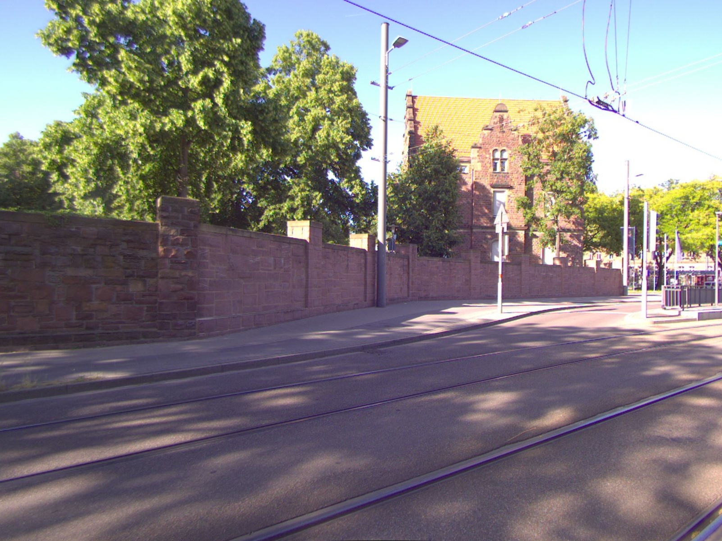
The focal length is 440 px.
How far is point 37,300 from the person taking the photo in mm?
8089

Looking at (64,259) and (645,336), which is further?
(645,336)

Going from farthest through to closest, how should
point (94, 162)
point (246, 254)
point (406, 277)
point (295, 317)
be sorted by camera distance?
point (406, 277) > point (94, 162) > point (295, 317) > point (246, 254)

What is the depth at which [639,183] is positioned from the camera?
189ft

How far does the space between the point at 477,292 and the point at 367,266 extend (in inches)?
386

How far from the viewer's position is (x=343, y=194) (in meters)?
36.2

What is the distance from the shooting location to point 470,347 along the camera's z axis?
9.01 meters

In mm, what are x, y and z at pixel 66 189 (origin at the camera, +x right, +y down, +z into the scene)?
(-9407, -2487, 14803)

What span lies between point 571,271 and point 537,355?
2567 centimetres

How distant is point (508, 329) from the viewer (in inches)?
467

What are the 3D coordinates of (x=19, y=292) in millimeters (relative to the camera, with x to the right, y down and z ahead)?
(-5861, 367, 7981)

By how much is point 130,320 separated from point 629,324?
13380 millimetres

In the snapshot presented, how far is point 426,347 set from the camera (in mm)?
8983

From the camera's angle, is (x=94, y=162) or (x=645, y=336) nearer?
(x=645, y=336)

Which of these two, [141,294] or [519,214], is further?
[519,214]

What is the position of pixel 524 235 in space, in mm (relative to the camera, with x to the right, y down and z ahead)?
(16322, -3366, 43403)

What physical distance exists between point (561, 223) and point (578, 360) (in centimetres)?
3963

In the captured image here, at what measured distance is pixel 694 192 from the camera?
46197 millimetres

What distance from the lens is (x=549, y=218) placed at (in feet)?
123

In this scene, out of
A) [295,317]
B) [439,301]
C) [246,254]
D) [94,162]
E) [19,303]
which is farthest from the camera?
[439,301]

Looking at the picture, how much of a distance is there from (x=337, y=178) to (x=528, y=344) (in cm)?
2898

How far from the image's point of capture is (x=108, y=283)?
8599 millimetres

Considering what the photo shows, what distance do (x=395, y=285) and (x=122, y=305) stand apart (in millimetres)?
12770
